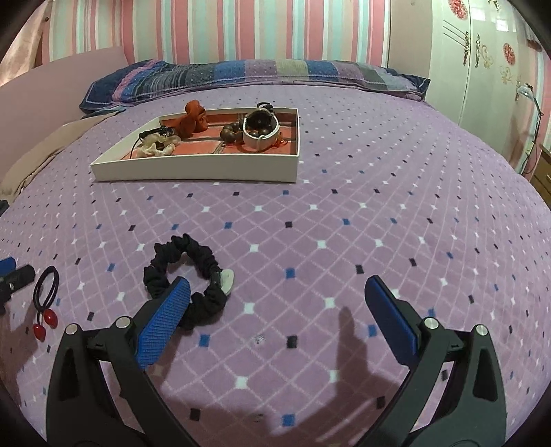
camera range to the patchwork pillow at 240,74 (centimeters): 89.6
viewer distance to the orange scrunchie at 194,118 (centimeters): 34.9
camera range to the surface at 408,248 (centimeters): 16.5
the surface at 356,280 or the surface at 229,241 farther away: surface at 229,241
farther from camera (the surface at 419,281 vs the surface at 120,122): surface at 120,122
